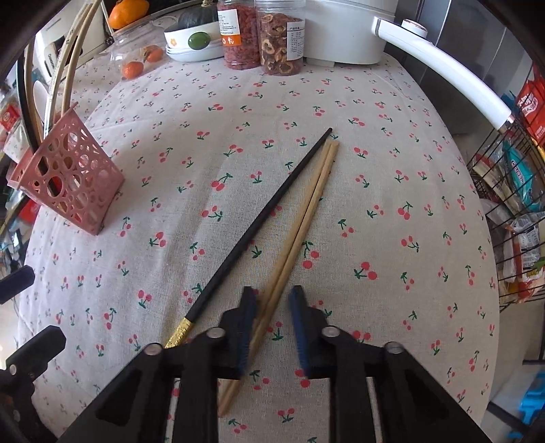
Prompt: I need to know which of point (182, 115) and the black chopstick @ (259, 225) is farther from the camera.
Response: Looks like point (182, 115).

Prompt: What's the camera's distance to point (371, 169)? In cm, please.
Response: I'd say 16.0 cm.

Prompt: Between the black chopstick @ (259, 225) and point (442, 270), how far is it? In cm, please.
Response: That's roughly 15.0 cm.

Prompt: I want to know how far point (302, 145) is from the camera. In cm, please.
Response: 16.9 cm or so.

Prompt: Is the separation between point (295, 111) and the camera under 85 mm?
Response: nope

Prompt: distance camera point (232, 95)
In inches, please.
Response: Point (232, 95) sits about 7.7 in away.

